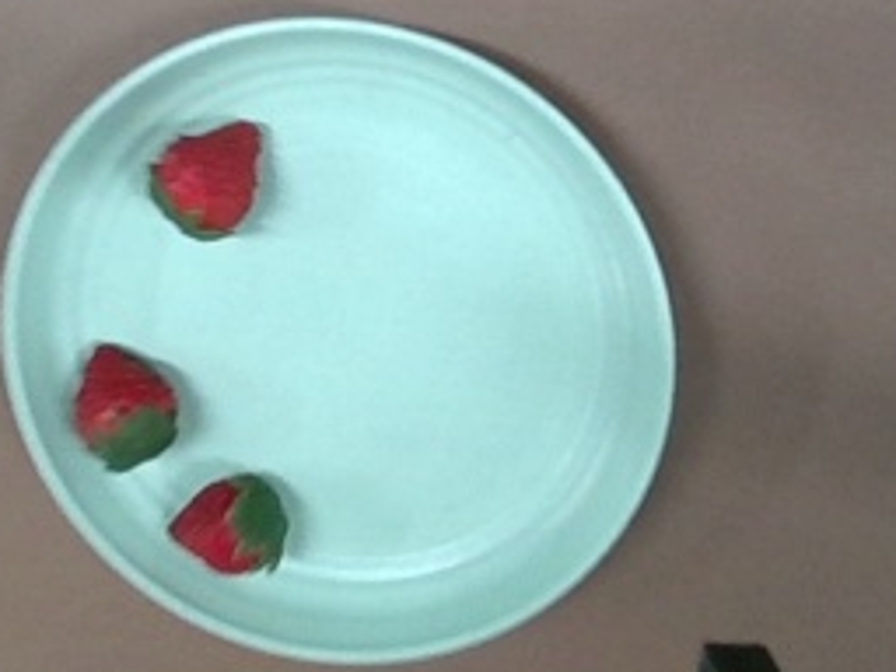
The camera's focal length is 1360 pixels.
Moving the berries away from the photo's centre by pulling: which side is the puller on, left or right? left
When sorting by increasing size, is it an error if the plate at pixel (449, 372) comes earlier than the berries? yes
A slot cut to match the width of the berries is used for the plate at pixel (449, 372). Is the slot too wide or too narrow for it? too narrow
